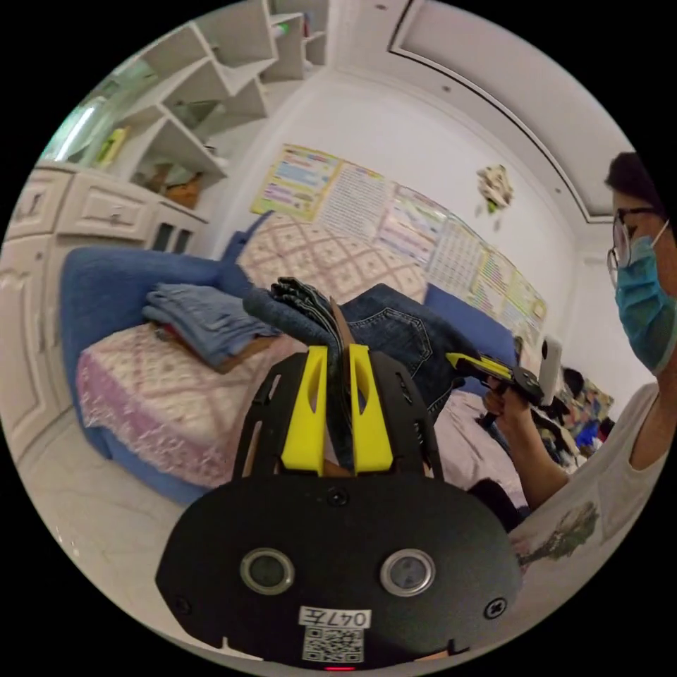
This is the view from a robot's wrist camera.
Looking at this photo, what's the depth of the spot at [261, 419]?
Somewhere near 7 cm.
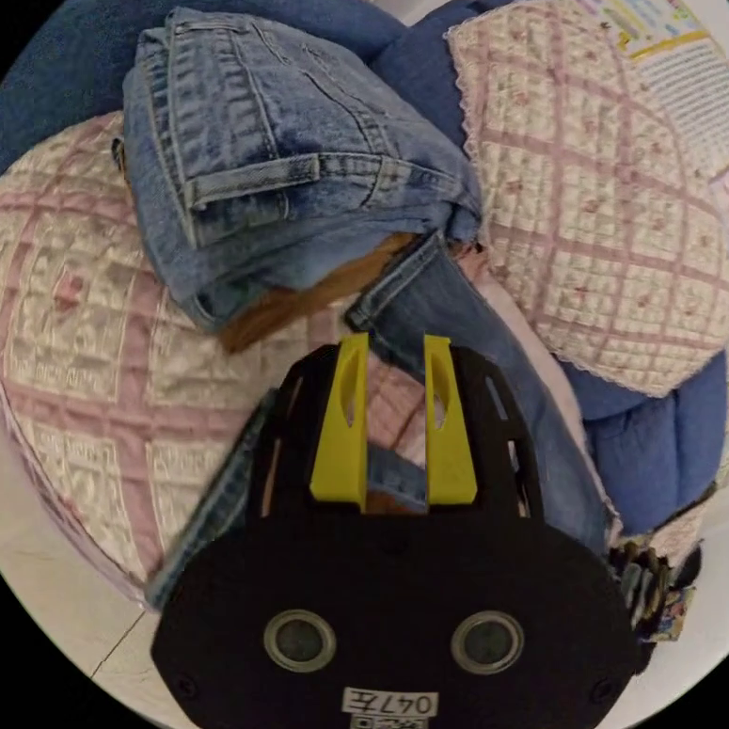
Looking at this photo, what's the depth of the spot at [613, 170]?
Somewhere near 27 cm.
